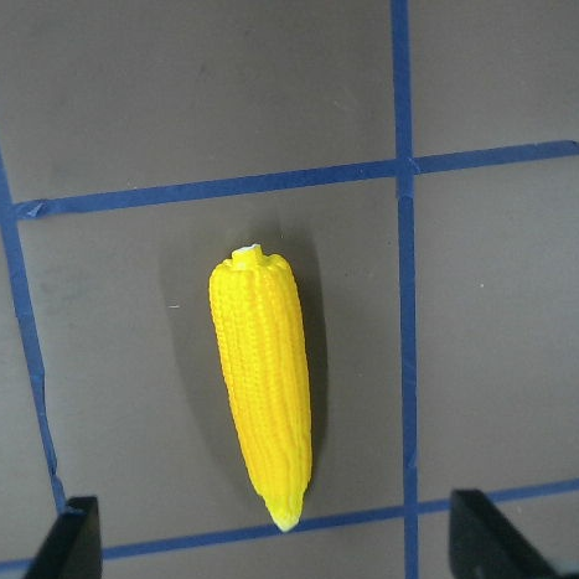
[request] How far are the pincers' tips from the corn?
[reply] The fingertips are 16.7 centimetres from the corn.
